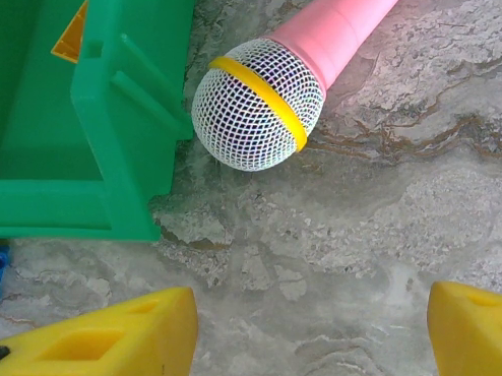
In this view, are the fingertips located to the left of the pink toy microphone?
Answer:
Nope
If the green container at (96, 150) had to go to where the pink toy microphone at (260, 92) is, what would the move be in the camera's left/right, up/down and forward/back directions? A rough figure will do.
Answer:
54 mm to the right / 22 mm up / 14 mm forward
